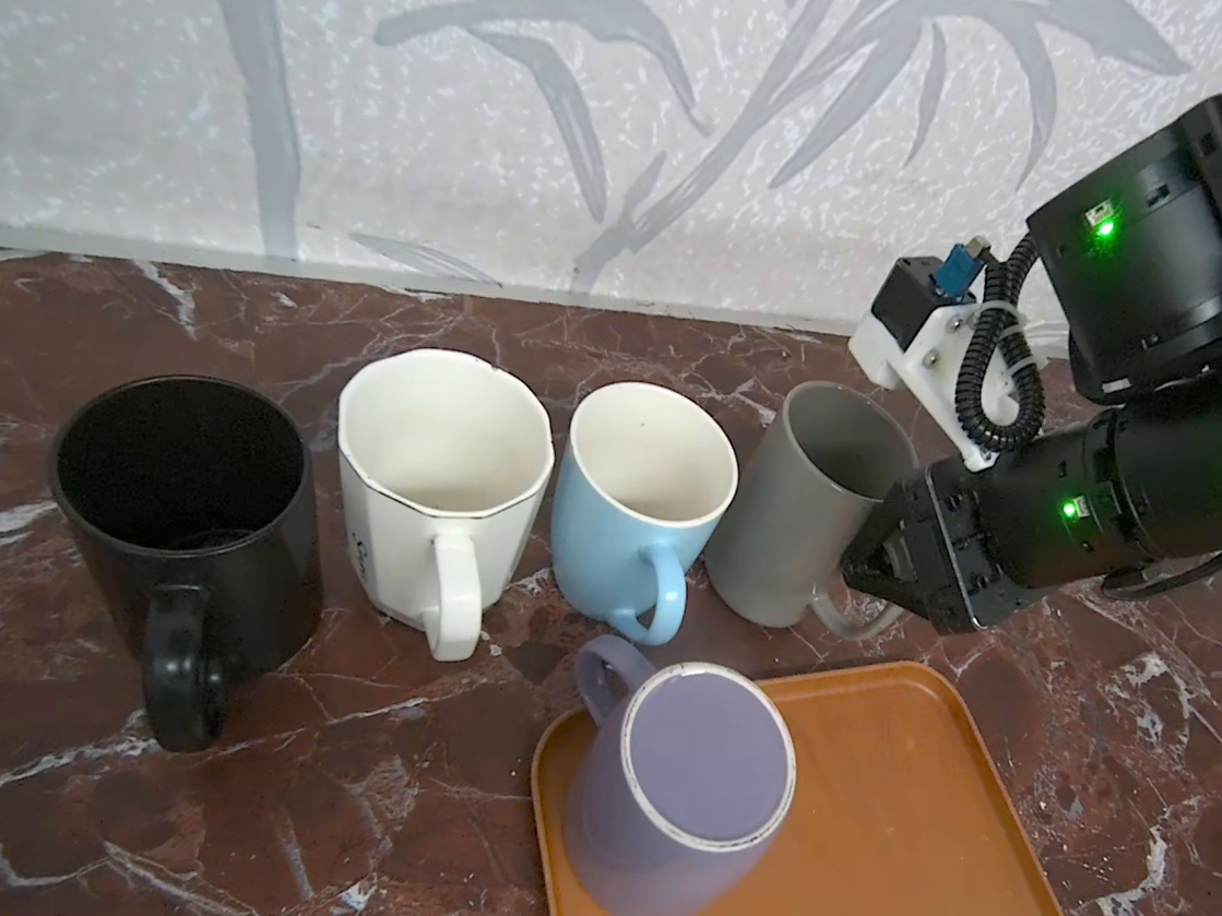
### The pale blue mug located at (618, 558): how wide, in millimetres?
73 mm.

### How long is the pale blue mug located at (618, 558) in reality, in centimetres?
11.7 cm.

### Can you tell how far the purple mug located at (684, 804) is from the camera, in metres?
0.278 m.

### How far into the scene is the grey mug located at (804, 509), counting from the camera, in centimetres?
36.5 cm.

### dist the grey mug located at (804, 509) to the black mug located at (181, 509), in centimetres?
28.6 cm.

